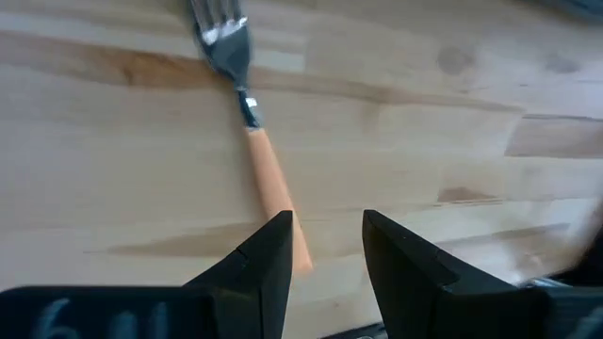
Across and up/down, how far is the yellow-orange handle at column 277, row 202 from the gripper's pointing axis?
left 2.7 centimetres, then down 3.0 centimetres
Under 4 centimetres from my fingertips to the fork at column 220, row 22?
nope
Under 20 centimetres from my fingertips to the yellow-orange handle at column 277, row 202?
yep
